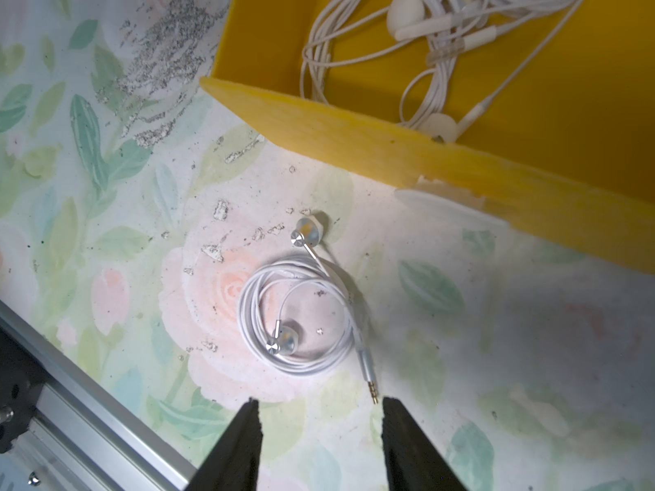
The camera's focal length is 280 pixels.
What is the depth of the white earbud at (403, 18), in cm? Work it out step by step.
Real size ≈ 1.6 cm
Opposite edges: (386, 18), (423, 18)
Apparent size = 423 - 386 = 37 px
Distance from the camera = focal length · real size / apparent size = 280 · 1.6 / 37 = 12.1 cm
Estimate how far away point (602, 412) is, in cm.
12.4
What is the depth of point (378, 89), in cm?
13.8
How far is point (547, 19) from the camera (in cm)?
12.2
